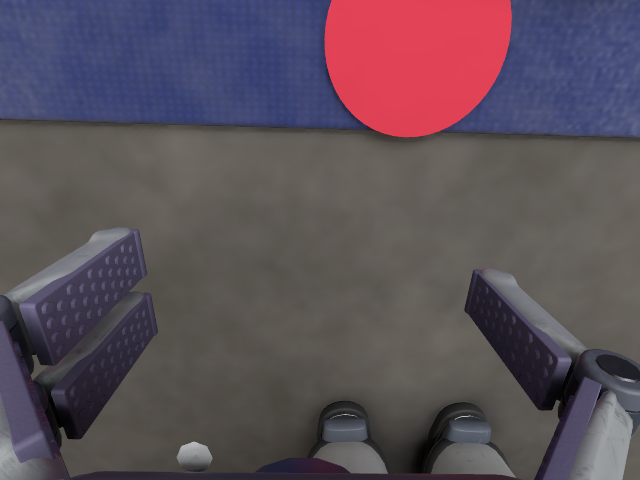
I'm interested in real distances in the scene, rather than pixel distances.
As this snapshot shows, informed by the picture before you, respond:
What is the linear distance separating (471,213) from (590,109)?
14.1cm

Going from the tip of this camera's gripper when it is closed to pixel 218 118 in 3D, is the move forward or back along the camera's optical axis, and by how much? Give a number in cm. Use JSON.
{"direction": "forward", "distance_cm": 19.8}

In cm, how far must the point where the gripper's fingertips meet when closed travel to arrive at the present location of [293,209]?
25.3

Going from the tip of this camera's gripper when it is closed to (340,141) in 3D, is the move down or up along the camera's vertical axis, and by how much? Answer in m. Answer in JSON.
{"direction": "up", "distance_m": 0.117}

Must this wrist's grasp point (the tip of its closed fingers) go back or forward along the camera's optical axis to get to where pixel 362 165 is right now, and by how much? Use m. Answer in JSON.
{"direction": "forward", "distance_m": 0.229}

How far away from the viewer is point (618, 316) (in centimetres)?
43.9

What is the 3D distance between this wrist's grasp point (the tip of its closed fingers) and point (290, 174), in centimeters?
24.9

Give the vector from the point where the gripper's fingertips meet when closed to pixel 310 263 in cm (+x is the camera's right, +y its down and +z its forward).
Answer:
(-0.8, 1.0, 27.3)

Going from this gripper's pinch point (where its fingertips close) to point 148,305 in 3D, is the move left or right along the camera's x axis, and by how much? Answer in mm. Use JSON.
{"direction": "left", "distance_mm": 61}

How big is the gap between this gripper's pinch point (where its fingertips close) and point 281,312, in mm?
312

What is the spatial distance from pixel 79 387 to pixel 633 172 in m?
0.494

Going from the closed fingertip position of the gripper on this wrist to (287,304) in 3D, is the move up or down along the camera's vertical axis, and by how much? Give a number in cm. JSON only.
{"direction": "down", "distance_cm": 6.2}

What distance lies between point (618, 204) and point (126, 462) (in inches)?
29.71

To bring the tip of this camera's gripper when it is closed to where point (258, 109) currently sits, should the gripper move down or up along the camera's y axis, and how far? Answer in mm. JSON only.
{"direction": "up", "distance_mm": 141}

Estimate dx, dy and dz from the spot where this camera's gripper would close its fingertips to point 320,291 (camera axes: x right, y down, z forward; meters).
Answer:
(0.004, 0.045, 0.288)

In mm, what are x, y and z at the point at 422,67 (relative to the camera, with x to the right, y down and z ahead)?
(92, -154, 309)

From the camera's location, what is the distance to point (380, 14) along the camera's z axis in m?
0.293

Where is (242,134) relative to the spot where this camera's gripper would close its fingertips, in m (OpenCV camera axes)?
(-0.074, -0.123, 0.215)

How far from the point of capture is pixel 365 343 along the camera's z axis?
452 millimetres

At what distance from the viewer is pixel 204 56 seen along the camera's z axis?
309 millimetres
